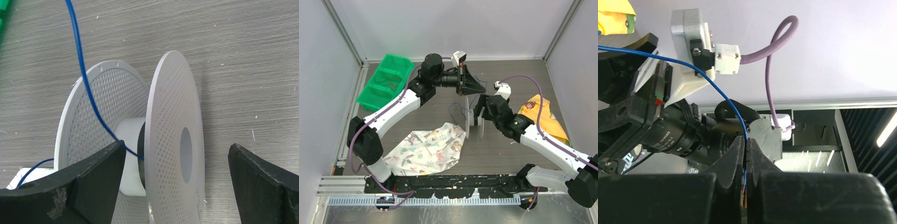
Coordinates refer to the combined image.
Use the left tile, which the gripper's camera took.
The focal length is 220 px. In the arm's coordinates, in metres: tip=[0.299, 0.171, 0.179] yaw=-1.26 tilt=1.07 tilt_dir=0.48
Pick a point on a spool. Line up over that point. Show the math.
Spool: at (171, 99)
Spot straight below the gripper: (183, 149)
Offset right in the picture ≈ -0.005 m
Offset up in the picture ≈ 0.036 m
Picture right, in the arm's axes = (cos(yaw), sin(yaw)) = (cos(-1.26), sin(-1.26)) = (0.306, -0.952)
Picture up, in the arm's axes = (-sin(yaw), cos(yaw)) = (0.952, 0.306)
Move = offset right · picture right + offset up · picture up = -0.005 · (0.306, -0.952) + 0.036 · (0.952, 0.306) = (0.033, 0.016) m
Target = tip + move = (0.299, 0.171) + (0.033, 0.016) = (0.332, 0.187) m
Distance to move = √(0.033² + 0.016²) = 0.037 m
Lined up before moving (within 0.02 m)? 0.037 ≥ 0.02, so no
